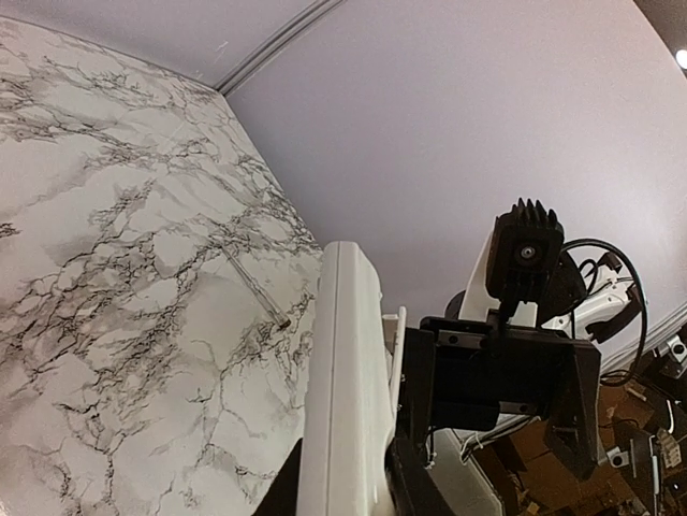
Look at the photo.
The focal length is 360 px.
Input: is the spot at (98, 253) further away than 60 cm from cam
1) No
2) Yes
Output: 1
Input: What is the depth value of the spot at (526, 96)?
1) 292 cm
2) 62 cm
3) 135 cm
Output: 2
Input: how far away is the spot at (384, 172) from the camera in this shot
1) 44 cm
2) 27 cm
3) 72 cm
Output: 3
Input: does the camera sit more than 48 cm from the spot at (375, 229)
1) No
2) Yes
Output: 2
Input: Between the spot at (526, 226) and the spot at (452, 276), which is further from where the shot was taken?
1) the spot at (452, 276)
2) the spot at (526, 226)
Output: 1
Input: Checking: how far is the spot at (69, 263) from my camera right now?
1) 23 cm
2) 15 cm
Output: 1
